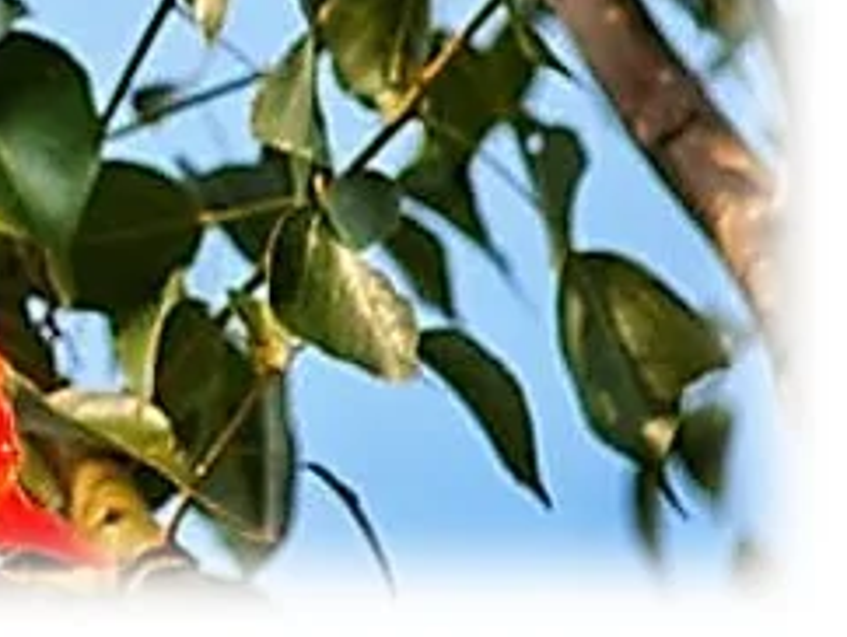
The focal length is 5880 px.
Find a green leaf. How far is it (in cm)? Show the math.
Location: (229, 425)
Endpoints: (180, 302), (274, 540)
Size in the image = sqrt((274 - 180)**2 + (540 - 302)**2) = 256 px
Physical size ~ 7.3 cm
Depth = focal length * physical size / size in the image = 5880 * 7.3 / 256 = 167.7 cm
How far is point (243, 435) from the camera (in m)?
1.704
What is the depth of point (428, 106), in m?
1.763
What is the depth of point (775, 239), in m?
1.758
